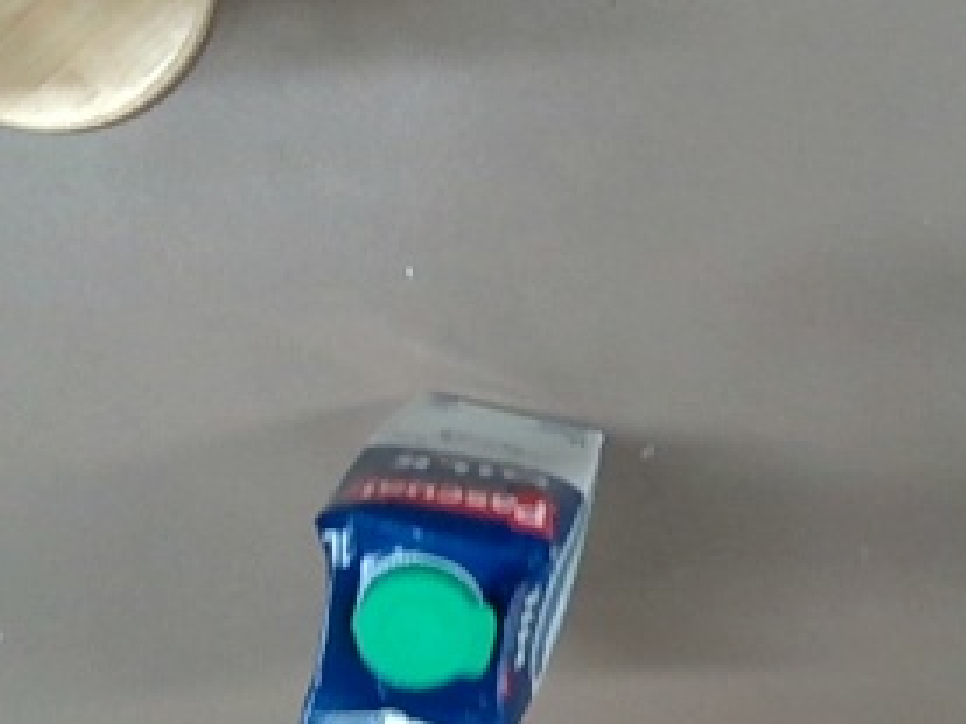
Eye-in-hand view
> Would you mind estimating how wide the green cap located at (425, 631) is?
Around 3.4 centimetres across.
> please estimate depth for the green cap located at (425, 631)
Maybe 34.5 centimetres.
